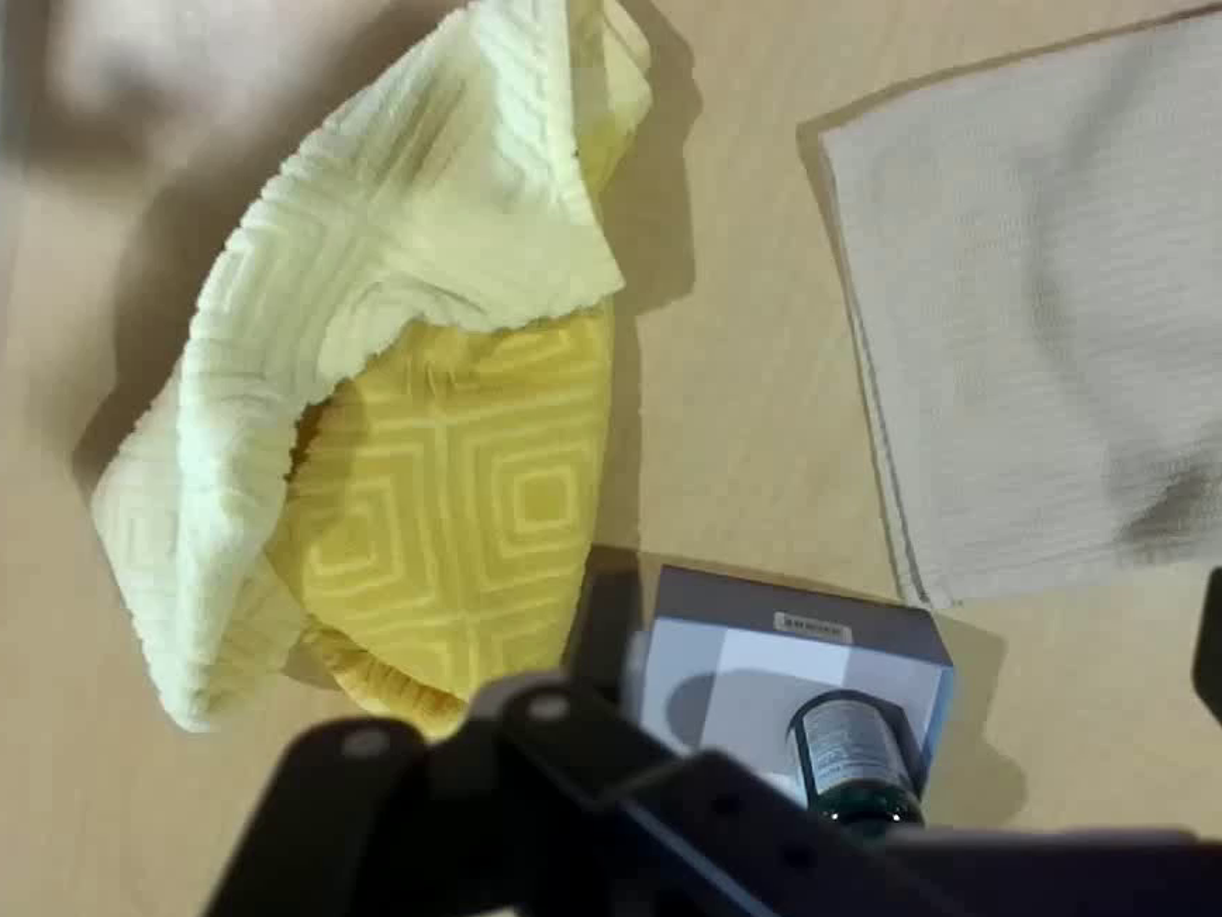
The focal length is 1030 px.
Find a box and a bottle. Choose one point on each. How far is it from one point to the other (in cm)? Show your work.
Box: pixel (787, 624), depth: about 42.3 cm
Bottle: pixel (849, 755), depth: about 42.5 cm
Offset in the image plane: about 6.0 cm
Depth offset = 42.5 - 42.3 = 0.2 cm
Total distance = sqrt(offset in the image plane^2 + depth offset^2) = sqrt(6.0^2 + 0.2^2) = 6.0 cm
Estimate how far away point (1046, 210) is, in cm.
40.6
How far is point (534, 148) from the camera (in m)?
0.357
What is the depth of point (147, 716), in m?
0.478
